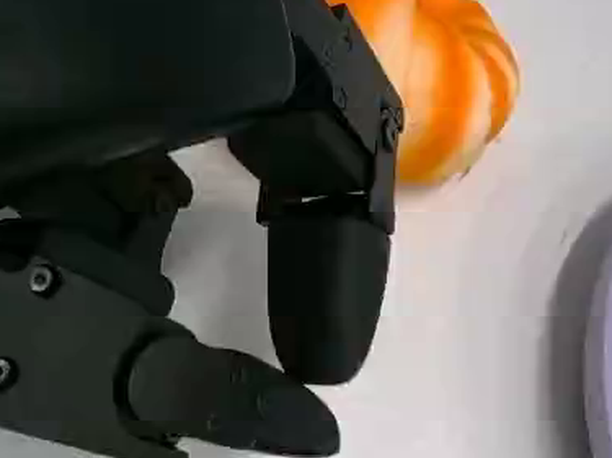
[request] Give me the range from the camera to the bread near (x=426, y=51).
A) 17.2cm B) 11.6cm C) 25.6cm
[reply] A
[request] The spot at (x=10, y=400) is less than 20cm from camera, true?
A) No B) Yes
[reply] B
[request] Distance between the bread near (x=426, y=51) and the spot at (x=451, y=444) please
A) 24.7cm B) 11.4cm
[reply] B
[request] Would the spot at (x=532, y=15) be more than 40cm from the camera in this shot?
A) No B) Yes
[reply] A
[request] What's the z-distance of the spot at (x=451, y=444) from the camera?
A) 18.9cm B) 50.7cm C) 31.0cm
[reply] A
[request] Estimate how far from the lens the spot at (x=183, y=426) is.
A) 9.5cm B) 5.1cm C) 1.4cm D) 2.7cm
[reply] A
